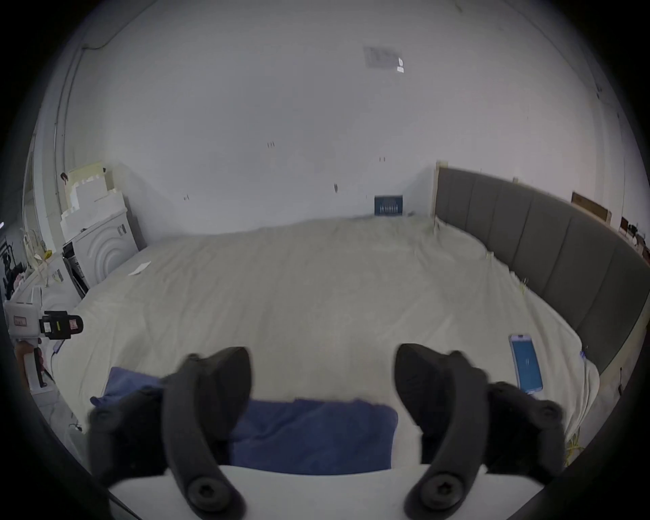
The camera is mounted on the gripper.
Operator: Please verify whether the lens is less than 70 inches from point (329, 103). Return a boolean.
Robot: true
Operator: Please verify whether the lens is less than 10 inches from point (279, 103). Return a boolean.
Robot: false
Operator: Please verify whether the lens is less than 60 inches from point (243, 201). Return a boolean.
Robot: true
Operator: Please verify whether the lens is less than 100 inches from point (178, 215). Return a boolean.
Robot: true
